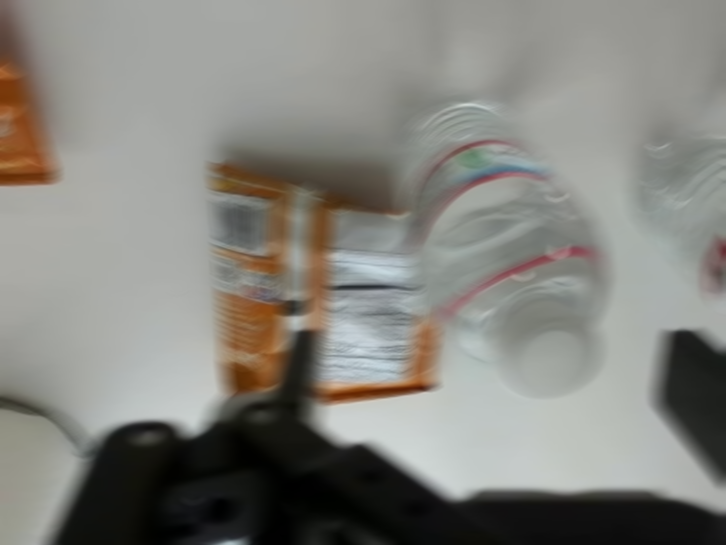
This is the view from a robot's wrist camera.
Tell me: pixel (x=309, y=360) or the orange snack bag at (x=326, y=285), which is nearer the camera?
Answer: Pixel (x=309, y=360), it seems.
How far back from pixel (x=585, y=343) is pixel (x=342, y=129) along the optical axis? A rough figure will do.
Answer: By about 171 millimetres.
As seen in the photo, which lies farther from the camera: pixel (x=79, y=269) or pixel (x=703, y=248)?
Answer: Pixel (x=79, y=269) is the more distant one.
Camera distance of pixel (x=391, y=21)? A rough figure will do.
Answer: 314 millimetres or so.
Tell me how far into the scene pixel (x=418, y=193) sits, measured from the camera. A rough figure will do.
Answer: The depth is 249 millimetres.
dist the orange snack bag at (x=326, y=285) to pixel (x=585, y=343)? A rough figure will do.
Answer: approx 193 millimetres
